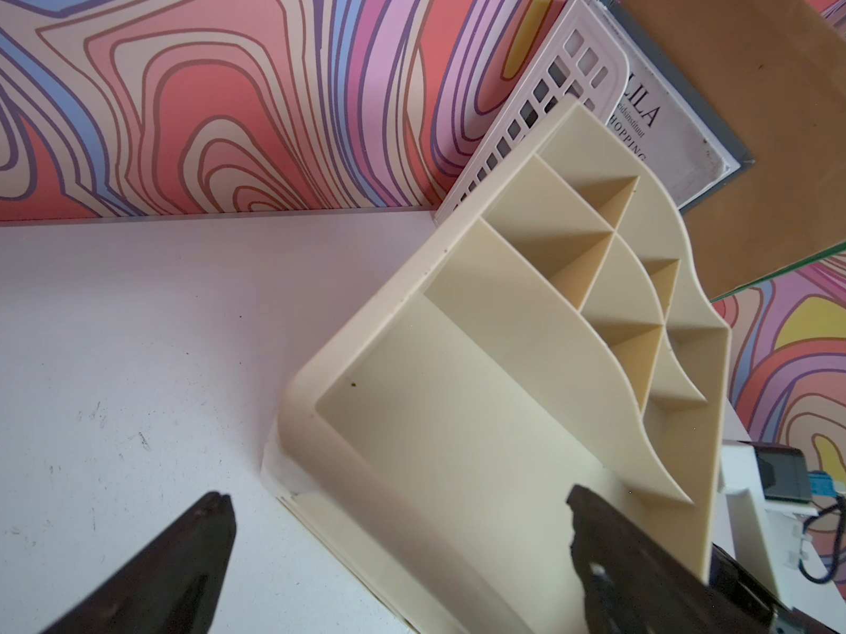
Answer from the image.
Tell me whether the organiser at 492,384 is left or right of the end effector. right
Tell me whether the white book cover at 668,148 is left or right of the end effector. right
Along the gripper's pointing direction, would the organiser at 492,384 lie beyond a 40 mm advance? yes
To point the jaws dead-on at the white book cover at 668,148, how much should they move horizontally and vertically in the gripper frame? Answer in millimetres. right: 202 mm and up: 71 mm
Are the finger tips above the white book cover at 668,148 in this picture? no
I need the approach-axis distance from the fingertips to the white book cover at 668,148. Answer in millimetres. 223 mm
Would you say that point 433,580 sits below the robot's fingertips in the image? yes
